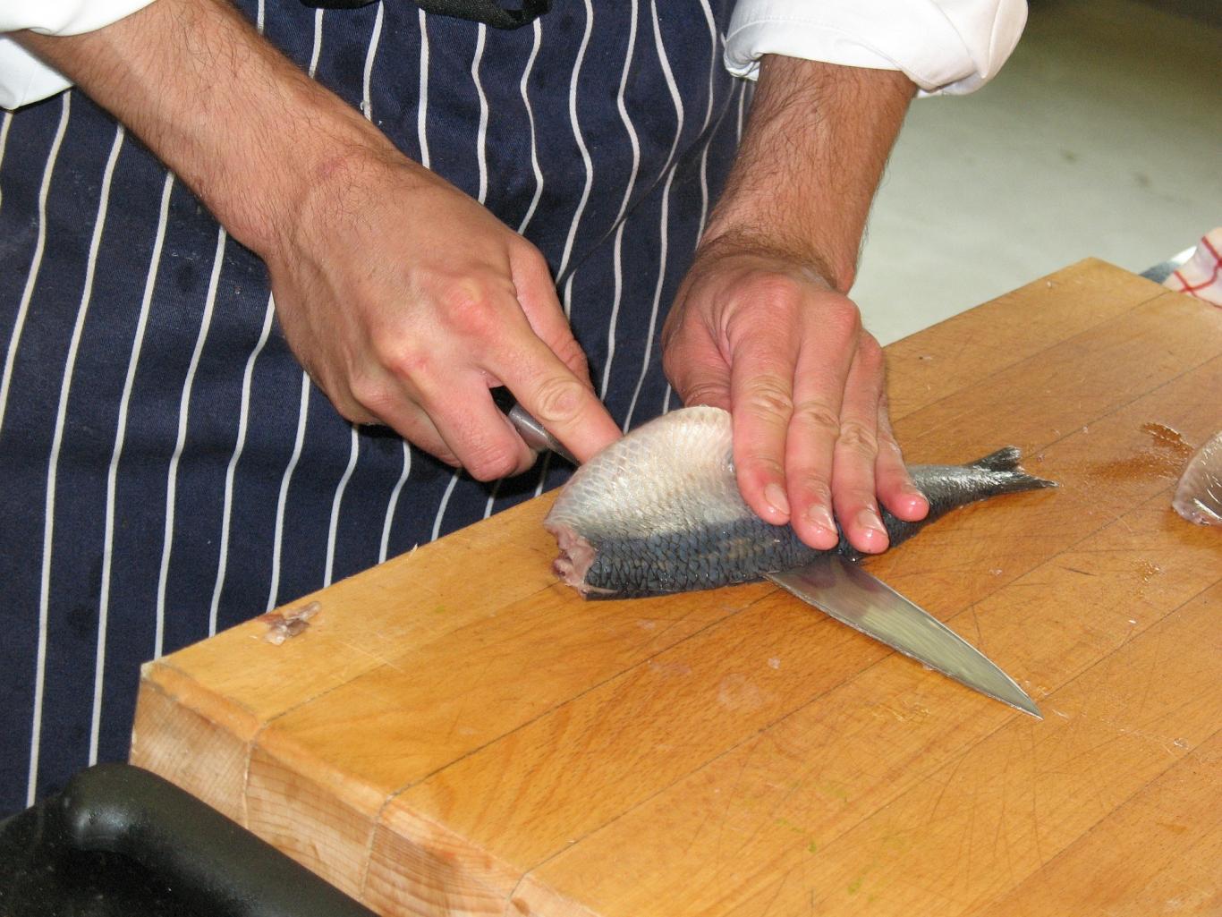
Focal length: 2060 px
Query: How far is the chef's knife at column 857, row 602 from me, looking through this camera?
A. 47.3 cm
B. 67.6 cm
C. 33.1 cm
D. 96.6 cm
Result: B. 67.6 cm
